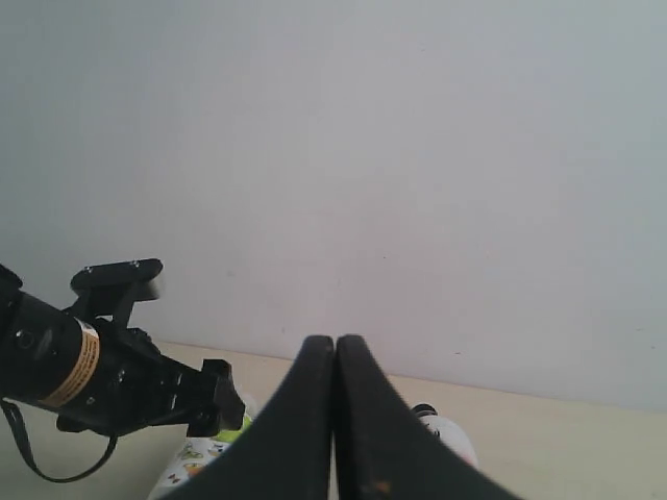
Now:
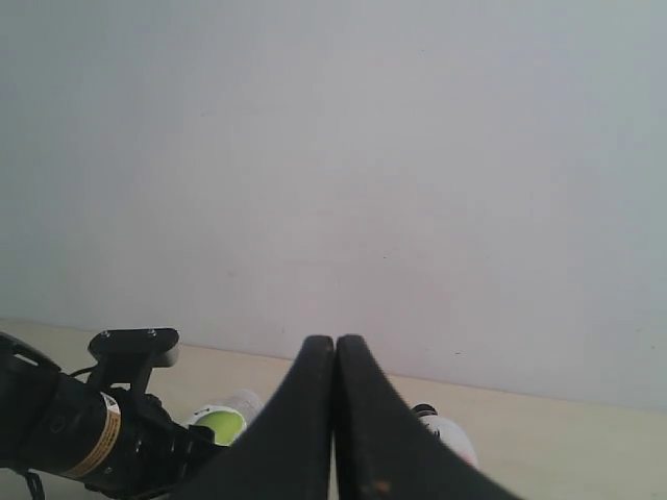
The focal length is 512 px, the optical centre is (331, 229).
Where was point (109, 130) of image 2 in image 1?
[109, 130]
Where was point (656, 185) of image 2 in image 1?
[657, 185]
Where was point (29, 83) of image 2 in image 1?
[28, 83]
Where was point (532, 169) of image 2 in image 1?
[532, 168]
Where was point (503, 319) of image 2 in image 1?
[504, 319]
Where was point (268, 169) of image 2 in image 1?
[268, 168]
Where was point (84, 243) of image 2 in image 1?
[84, 243]
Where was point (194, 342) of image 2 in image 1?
[193, 341]
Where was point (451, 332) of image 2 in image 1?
[452, 332]
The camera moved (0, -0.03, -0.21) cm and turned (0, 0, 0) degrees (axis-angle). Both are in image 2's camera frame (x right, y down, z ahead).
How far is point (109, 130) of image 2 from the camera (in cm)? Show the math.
Match in image 1: (109, 130)
Lens distortion: small
With the camera's turn undone = (109, 130) rotated by (0, 0, 0) degrees = (109, 130)
Disparity in x = 109 - 109 = 0 px, too small to triangulate
Estimated depth ~ 76.1 cm
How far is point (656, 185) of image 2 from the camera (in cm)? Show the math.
Match in image 1: (657, 185)
Lens distortion: small
With the camera's turn undone = (657, 185) rotated by (0, 0, 0) degrees = (657, 185)
Disparity in x = 657 - 656 = 1 px, too small to triangulate
Estimated depth ~ 53.2 cm
